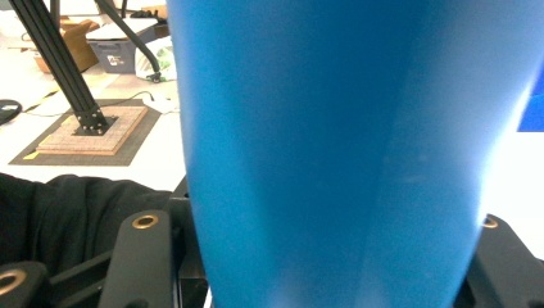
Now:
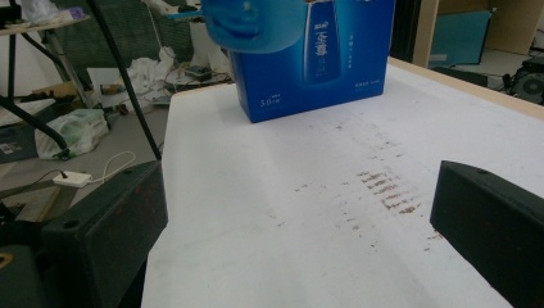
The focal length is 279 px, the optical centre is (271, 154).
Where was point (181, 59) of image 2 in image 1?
out of view
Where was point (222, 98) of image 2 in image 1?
hidden
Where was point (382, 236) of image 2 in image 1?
out of view
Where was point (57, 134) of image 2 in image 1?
[153, 56]
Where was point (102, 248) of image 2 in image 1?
on the gripper
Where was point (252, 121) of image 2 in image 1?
hidden
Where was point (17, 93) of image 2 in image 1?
[129, 6]
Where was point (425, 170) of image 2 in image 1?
out of view
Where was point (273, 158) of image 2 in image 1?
hidden
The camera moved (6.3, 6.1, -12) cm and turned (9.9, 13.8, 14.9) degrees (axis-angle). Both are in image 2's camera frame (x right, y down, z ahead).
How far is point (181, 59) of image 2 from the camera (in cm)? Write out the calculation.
Same point in image 1: out of view, so can't triangulate
Depth ~ 319.8 cm
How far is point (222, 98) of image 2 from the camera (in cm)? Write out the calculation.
Same point in image 1: hidden, so can't triangulate
Depth ~ 58.2 cm
